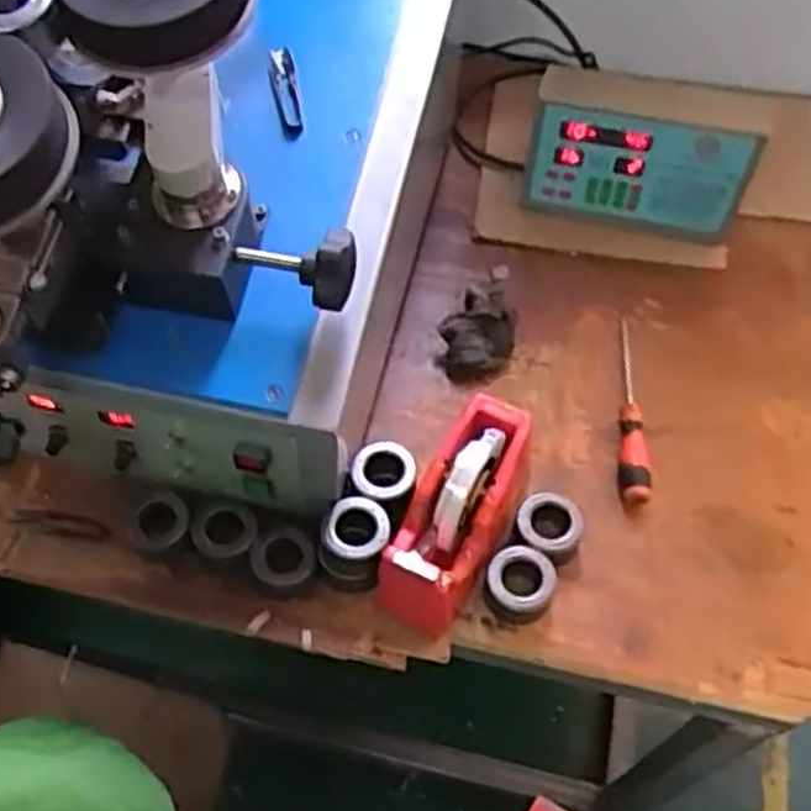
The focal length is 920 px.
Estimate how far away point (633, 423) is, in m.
0.911
